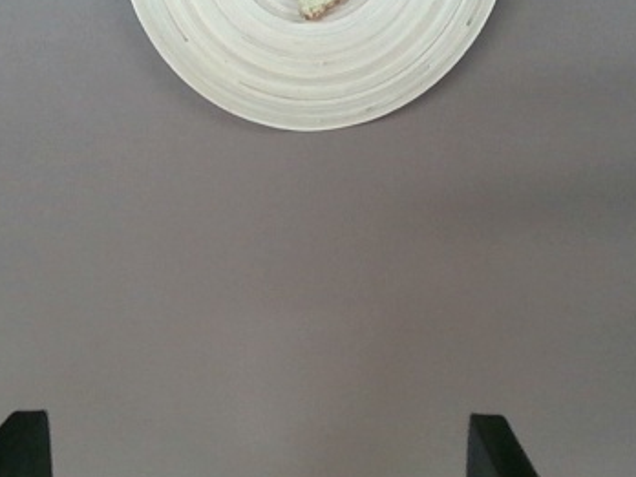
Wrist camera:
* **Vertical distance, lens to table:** 61 cm
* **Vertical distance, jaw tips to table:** 46 cm
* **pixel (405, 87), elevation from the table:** 2 cm
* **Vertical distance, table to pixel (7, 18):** 0 cm
